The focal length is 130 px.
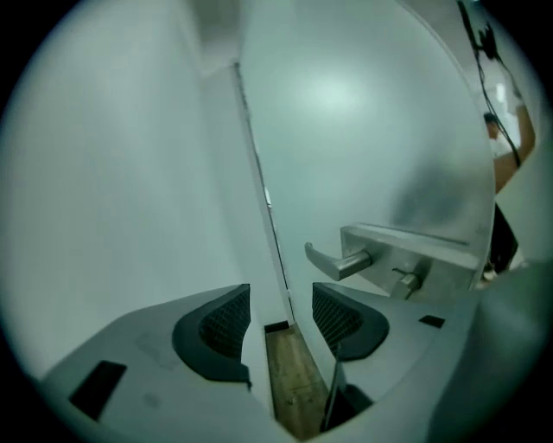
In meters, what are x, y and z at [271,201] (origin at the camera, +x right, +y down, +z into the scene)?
(-0.044, -0.132, 0.858)

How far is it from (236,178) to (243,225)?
305mm

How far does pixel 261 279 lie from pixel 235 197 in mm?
595

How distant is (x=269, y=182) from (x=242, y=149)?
281 millimetres

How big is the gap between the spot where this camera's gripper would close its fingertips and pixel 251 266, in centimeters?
82.7

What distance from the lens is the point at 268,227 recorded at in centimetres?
87.0

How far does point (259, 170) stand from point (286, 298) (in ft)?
3.185

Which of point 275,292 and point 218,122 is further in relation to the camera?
point 275,292

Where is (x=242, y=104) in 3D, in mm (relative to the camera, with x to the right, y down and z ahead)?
(-257, -834, 731)

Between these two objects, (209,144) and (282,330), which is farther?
(282,330)

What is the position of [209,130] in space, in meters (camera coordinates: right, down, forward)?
(-0.452, -0.596, 0.698)

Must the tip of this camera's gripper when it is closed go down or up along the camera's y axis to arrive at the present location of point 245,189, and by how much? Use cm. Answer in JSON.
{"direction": "up", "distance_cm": 25.3}

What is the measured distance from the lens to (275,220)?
34.22 inches

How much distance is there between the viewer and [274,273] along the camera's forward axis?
35.95 inches

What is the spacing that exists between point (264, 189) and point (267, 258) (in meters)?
0.467

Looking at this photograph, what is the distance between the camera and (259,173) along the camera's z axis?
0.825 meters

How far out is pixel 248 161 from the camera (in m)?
0.794

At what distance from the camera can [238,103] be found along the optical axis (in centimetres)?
71.7

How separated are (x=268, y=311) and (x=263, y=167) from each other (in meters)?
1.094

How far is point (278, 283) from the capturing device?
0.927m

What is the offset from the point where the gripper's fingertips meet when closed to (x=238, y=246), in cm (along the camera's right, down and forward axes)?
(-27.0, 11.4, 72.7)

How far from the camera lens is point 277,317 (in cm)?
96.5

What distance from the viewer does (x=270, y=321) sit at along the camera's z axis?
955 millimetres

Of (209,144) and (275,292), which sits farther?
(275,292)
